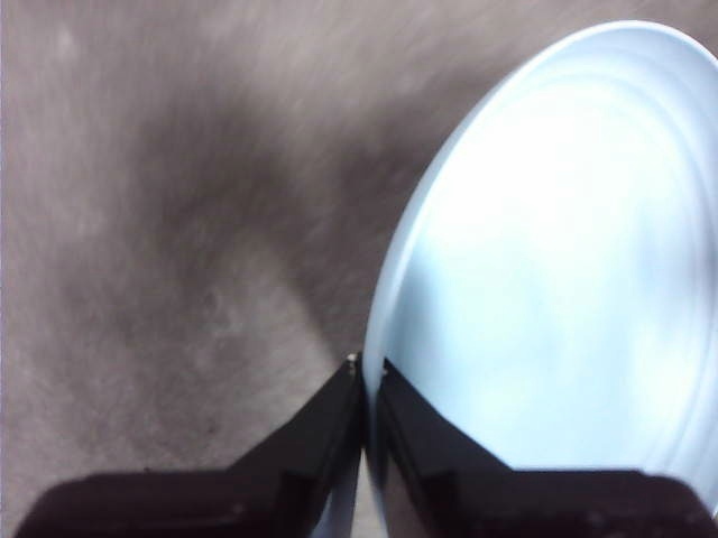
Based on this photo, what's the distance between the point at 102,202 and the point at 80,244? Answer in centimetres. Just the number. 2.1
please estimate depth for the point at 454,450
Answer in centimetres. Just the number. 8.4
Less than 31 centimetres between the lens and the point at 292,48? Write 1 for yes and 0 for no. 1
